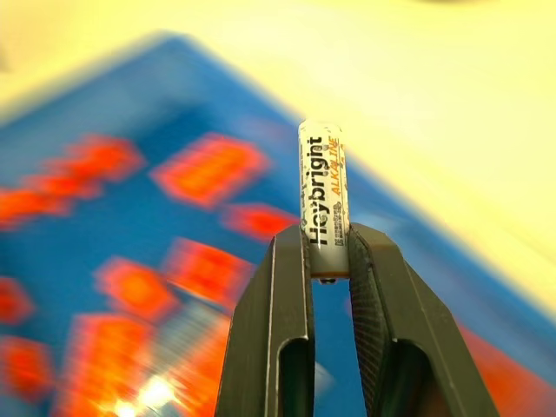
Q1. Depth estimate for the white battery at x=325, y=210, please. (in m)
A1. 0.096 metres

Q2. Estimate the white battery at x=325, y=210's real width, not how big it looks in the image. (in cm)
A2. 1.3 centimetres

